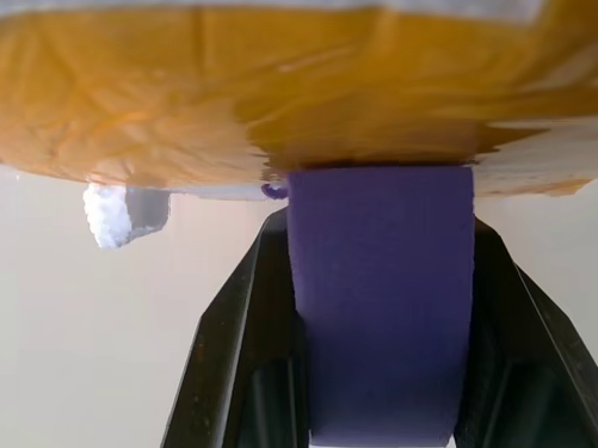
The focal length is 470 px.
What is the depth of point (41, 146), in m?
0.068
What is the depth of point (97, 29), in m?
0.041
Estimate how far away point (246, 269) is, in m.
0.072
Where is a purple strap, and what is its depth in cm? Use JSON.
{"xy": [382, 237], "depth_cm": 6.1}
